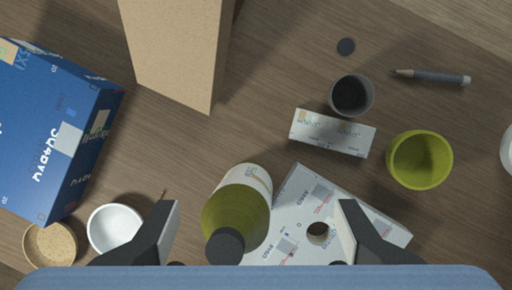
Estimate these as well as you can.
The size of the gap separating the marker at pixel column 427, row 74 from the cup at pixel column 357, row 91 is 1.7 inches.
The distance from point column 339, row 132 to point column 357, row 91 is 2.2 inches.
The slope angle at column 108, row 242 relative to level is 46 deg.
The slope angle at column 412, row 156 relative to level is 0 deg.
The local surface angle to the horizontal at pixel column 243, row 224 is 63 deg.
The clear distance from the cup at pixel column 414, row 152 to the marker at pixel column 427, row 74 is 2.5 inches.
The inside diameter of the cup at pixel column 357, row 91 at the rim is 1.8 inches.
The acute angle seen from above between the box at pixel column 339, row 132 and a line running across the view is 14 deg.
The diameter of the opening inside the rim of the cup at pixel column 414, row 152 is 2.5 inches.
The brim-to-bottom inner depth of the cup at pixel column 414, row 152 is 1.8 inches.
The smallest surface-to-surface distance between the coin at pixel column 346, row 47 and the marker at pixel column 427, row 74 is 2.0 inches.
